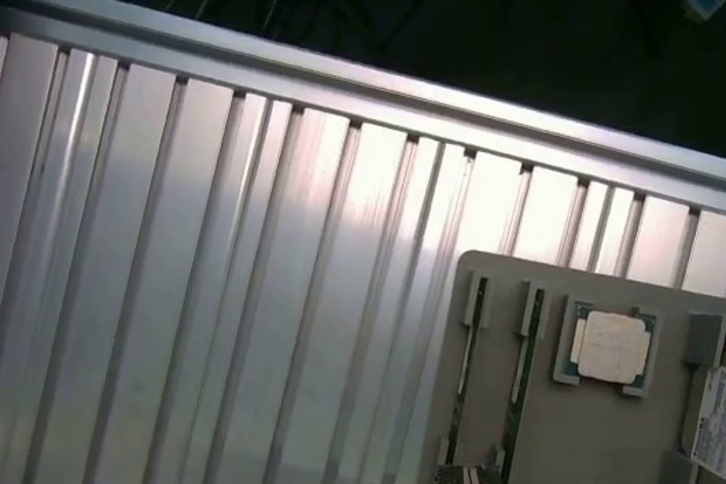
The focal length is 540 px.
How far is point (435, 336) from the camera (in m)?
0.369
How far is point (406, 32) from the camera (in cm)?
112.9
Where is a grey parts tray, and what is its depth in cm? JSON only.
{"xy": [592, 433], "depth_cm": 36.2}
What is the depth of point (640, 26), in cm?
115.7
